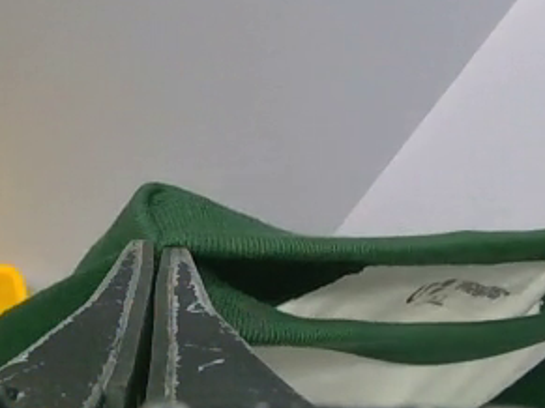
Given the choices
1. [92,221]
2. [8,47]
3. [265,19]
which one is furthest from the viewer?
[92,221]

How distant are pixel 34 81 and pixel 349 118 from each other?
40.0 cm

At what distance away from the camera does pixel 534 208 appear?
0.856 metres

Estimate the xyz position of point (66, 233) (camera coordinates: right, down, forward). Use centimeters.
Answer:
(-25.1, 3.5, 87.2)

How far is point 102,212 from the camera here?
0.872 metres

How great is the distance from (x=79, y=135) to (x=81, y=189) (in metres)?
0.083

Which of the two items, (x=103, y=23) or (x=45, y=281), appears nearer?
(x=103, y=23)

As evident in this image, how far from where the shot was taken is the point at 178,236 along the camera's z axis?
152 millimetres

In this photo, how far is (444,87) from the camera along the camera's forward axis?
3.133ft

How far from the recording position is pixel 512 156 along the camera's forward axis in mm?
883

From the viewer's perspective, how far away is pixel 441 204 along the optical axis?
954mm

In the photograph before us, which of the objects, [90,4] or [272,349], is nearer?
[272,349]

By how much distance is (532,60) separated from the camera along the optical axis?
0.871 meters

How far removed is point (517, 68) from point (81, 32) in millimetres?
509

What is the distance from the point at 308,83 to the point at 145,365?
2.559 feet

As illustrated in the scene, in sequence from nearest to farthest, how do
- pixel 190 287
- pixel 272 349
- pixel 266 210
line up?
pixel 190 287 → pixel 272 349 → pixel 266 210

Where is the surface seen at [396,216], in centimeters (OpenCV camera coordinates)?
(16.3, 1.5, 100.9)

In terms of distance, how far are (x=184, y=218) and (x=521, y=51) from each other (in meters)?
0.810

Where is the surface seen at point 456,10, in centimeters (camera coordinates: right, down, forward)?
(20.9, -22.4, 86.1)

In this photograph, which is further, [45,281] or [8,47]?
[45,281]

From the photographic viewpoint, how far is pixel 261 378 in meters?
0.084

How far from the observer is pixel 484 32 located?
909mm

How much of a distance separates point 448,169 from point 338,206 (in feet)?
0.558
